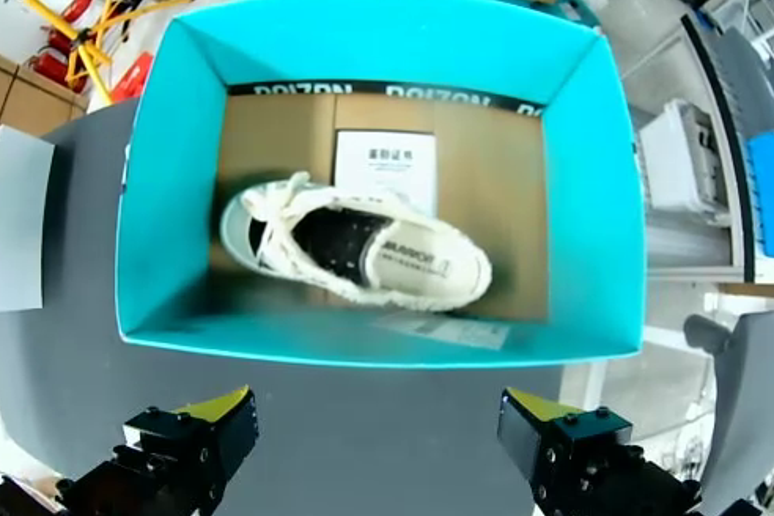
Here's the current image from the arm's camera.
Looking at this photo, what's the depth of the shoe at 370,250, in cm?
Maybe 26.0 cm.
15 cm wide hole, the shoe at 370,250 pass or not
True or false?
True
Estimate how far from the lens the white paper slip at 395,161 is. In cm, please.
It's roughly 34.4 cm from the lens.
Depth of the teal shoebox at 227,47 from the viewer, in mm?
247 mm from the camera.
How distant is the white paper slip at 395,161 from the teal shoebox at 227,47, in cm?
22.1 cm
